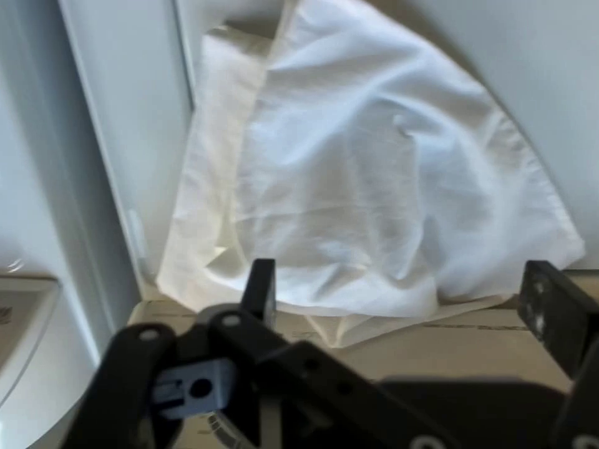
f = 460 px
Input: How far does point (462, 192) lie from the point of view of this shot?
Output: 0.350 m.
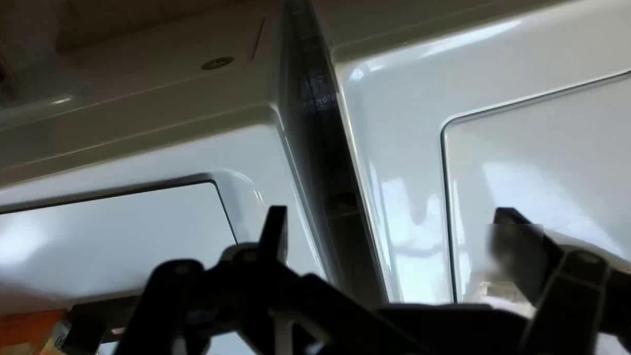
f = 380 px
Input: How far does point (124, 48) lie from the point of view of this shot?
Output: 0.680 m.
